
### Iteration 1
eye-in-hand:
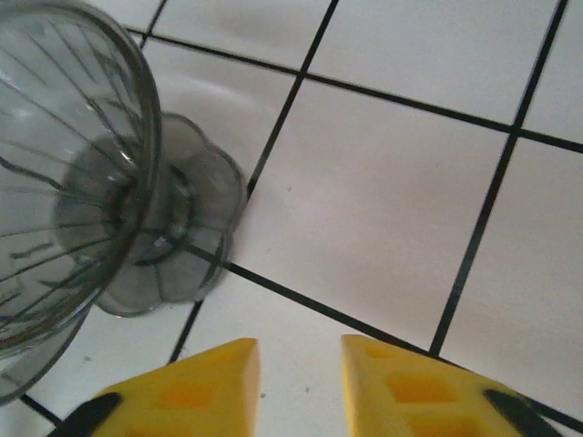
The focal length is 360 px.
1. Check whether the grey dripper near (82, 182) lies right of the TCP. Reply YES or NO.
NO

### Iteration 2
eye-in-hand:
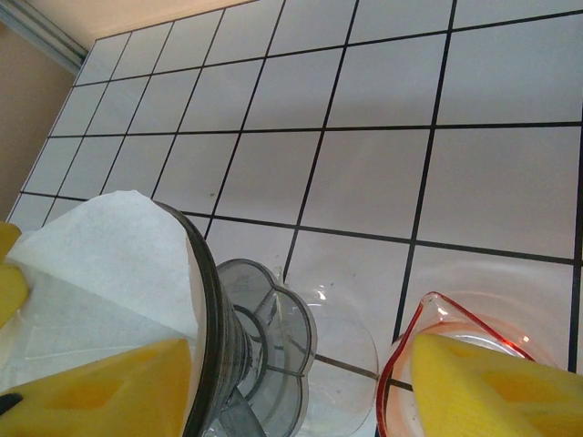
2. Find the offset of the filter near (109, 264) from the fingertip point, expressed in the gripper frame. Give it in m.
0.066 m left, 0.003 m up, 0.038 m forward
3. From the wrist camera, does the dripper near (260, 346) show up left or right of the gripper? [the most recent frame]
left
